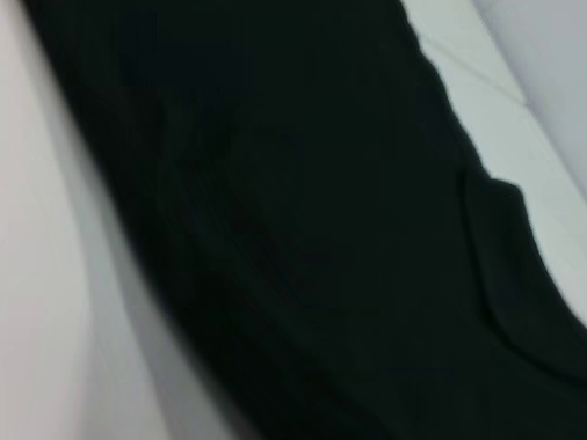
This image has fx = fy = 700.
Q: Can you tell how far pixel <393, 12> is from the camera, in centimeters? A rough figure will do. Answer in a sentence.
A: The distance from the camera to pixel <393, 12> is 66 centimeters.
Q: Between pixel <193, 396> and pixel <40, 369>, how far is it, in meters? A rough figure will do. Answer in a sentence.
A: The actual distance between pixel <40, 369> and pixel <193, 396> is close to 0.06 meters.
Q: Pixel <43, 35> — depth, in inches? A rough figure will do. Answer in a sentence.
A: In camera coordinates, pixel <43, 35> has a depth of 11 inches.
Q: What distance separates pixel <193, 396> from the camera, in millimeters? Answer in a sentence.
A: The camera is separated from pixel <193, 396> by 239 millimeters.
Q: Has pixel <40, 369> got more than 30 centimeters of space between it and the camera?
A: nope
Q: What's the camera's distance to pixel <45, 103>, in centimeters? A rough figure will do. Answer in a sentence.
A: The camera sees pixel <45, 103> at a depth of 26 centimeters.
